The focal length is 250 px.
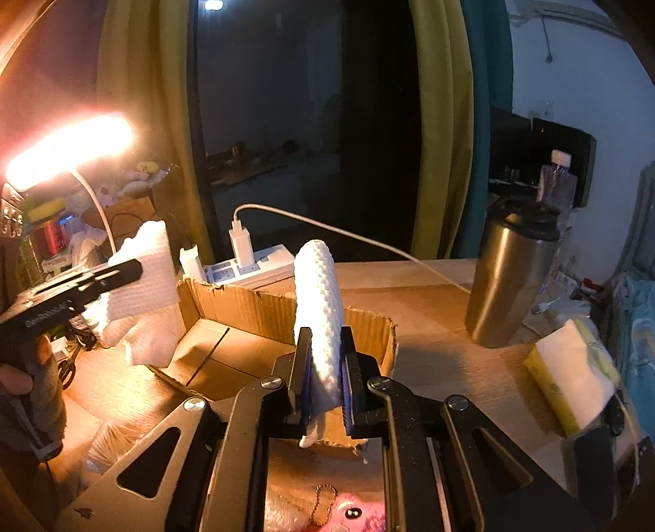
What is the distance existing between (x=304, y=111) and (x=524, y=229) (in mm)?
641

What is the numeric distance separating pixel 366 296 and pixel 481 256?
0.175 meters

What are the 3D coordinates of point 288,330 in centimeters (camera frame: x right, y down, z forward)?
(-4.0, 7.0, 27.4)

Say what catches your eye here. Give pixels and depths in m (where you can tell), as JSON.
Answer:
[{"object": "pink plush toy", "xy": [352, 516]}, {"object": "power strip", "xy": [250, 268], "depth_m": 0.392}, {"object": "yellow tissue pack", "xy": [573, 377]}, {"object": "steel tumbler", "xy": [512, 274], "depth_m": 0.194}, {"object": "cardboard box", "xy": [246, 315], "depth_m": 0.286}, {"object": "lit desk lamp", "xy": [70, 147]}]

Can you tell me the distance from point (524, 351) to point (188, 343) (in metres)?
0.433

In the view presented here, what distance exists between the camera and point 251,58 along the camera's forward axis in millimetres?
487

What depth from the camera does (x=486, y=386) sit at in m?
0.208

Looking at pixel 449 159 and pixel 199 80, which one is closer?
pixel 199 80

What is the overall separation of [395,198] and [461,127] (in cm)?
34.8

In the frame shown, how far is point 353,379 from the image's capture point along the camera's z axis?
82mm

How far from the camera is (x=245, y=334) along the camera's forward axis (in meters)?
0.299

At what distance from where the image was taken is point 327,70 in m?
0.560

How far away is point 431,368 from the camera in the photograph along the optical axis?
243 mm

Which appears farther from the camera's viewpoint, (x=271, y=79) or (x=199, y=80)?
(x=271, y=79)

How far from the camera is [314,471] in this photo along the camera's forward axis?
0.162 meters

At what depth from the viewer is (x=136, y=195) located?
353mm

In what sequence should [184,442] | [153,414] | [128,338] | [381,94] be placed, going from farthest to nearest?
1. [381,94]
2. [153,414]
3. [128,338]
4. [184,442]

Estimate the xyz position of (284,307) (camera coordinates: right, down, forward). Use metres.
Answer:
(-0.041, 0.042, 0.260)
